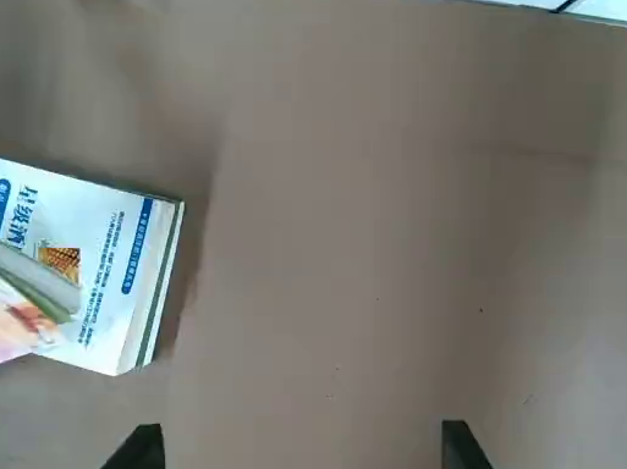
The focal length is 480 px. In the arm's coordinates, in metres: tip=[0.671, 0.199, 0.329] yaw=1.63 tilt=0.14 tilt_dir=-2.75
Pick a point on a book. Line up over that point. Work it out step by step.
Book: at (109, 238)
Going straight down, the gripper lands at: (340, 319)
Gap right in the image ~ -0.210 m
Gap up in the image ~ 0.082 m
Image right, in the arm's axes = (cos(yaw), sin(yaw)) = (cos(1.63), sin(1.63)) = (-0.059, 0.998)
Image up, in the arm's axes = (-sin(yaw), cos(yaw)) = (-0.998, -0.059)
Move = gap right * image right + gap up * image up = -0.210 * (-0.059, 0.998) + 0.082 * (-0.998, -0.059) = (-0.069, -0.214) m
New position = tip + move = (0.671, 0.199) + (-0.069, -0.214) = (0.602, -0.015) m
Length of the move = sqrt((-0.069)**2 + (-0.214)**2) = 0.225 m
Already lined up (within 0.02 m)? 0.225 >= 0.02, so no
